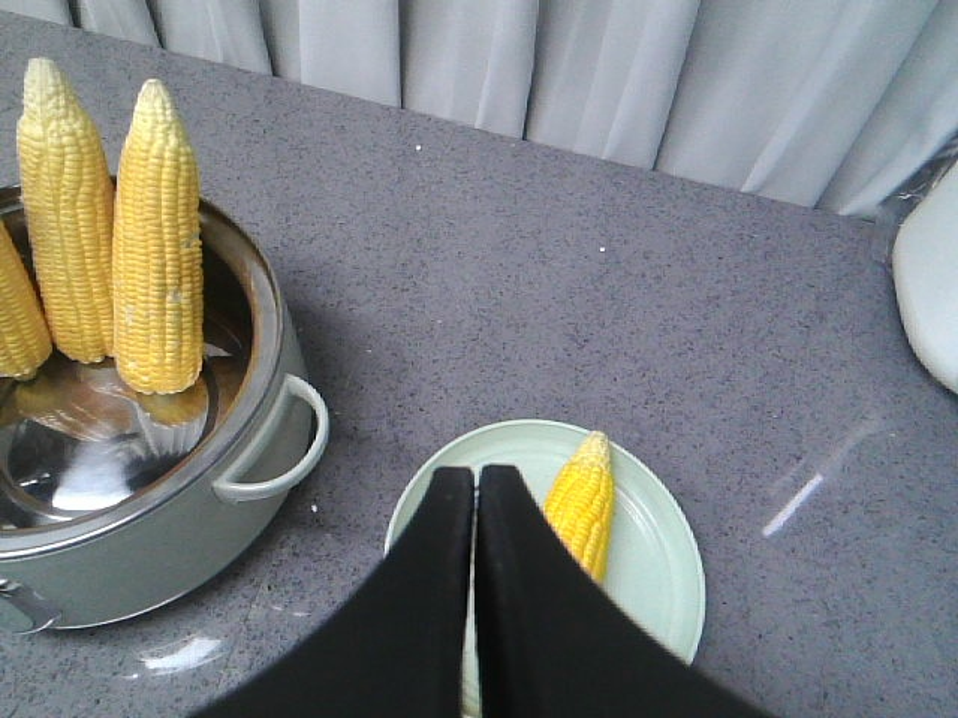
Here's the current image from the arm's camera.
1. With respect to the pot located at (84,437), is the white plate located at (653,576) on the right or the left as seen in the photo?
right
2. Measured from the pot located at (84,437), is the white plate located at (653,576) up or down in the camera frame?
down
